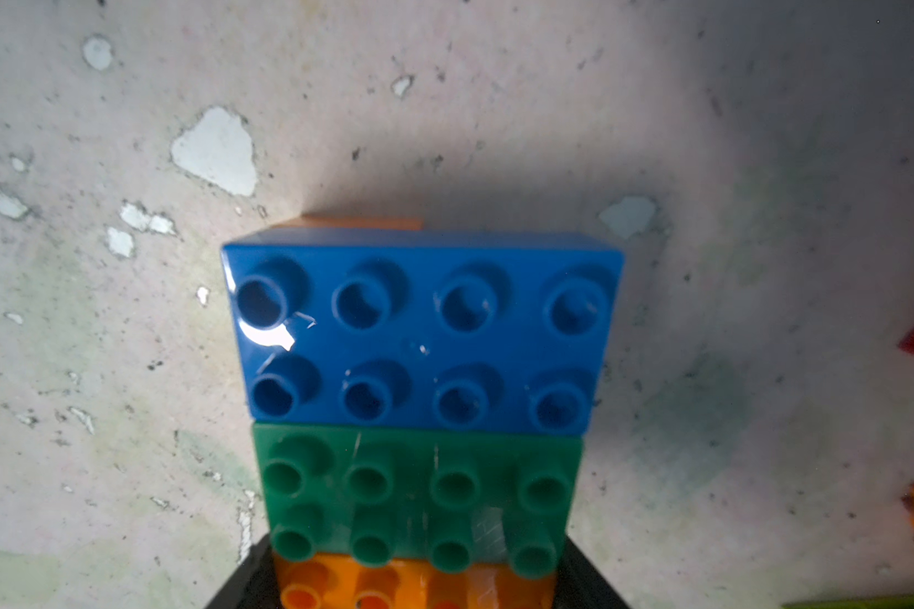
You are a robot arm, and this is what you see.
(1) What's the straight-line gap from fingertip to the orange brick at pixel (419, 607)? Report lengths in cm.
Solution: 1.4 centimeters
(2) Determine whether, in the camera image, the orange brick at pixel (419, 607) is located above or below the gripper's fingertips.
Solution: Below
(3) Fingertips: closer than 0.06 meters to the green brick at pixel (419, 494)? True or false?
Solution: True
